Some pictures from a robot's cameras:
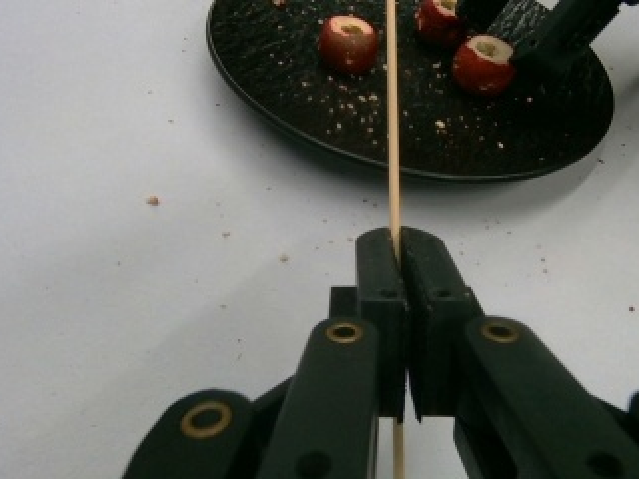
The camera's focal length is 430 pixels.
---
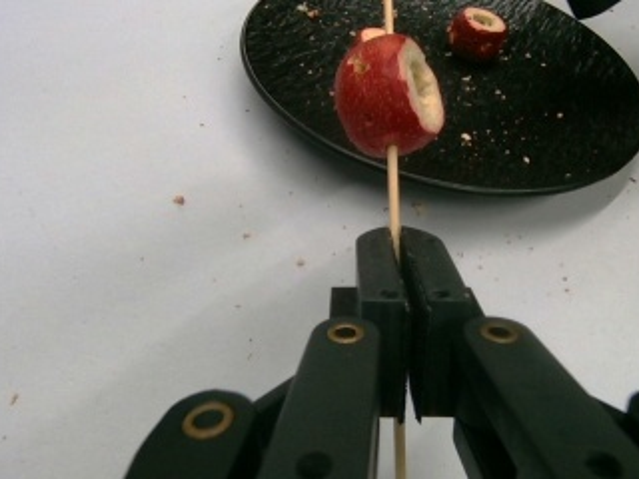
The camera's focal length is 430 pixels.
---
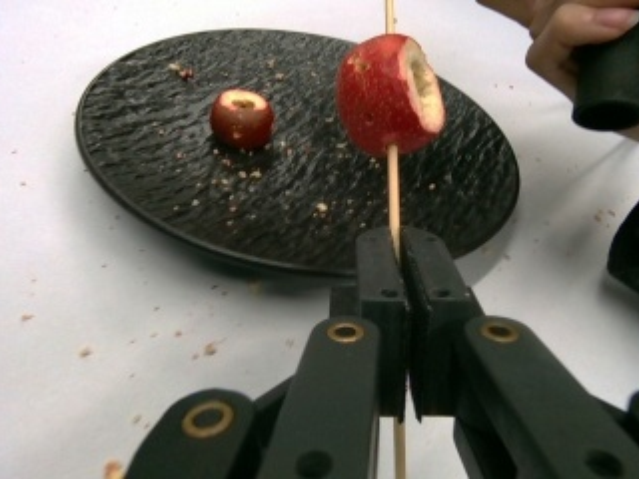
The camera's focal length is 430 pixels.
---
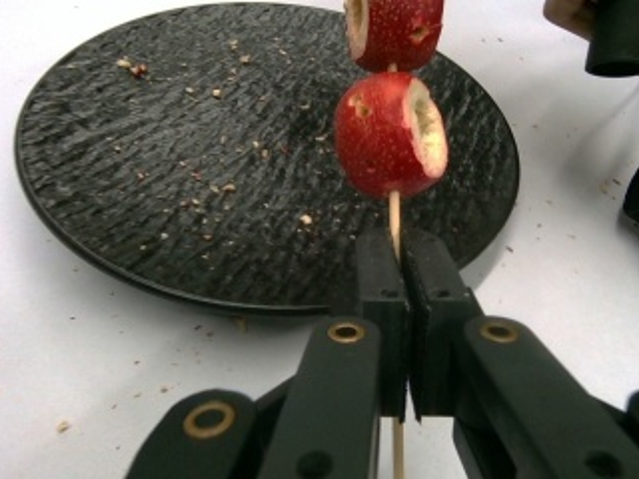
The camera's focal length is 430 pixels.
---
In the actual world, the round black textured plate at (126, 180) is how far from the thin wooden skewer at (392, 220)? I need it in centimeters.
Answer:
11.1
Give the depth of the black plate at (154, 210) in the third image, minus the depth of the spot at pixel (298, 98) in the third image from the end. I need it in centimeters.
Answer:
-3.7
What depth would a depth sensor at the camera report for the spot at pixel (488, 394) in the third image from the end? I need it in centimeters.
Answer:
5.9
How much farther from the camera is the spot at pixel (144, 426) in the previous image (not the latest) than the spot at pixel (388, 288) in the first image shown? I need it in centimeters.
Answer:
4.4
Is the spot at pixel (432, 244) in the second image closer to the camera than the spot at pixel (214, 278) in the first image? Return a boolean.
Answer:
true
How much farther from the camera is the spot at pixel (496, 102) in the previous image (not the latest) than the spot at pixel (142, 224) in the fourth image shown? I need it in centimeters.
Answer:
16.3
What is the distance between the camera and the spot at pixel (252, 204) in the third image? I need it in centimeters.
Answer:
17.8
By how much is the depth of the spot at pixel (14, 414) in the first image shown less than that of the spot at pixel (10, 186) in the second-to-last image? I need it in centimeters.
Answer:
6.1
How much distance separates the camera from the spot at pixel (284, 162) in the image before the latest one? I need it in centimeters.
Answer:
20.6
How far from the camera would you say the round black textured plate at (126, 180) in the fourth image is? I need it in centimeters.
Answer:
16.8
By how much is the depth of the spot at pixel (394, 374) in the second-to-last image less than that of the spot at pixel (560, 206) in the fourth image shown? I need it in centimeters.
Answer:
12.5
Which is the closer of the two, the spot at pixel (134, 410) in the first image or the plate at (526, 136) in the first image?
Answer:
spot at pixel (134, 410) in the first image
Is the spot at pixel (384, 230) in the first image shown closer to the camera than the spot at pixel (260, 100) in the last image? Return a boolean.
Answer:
true
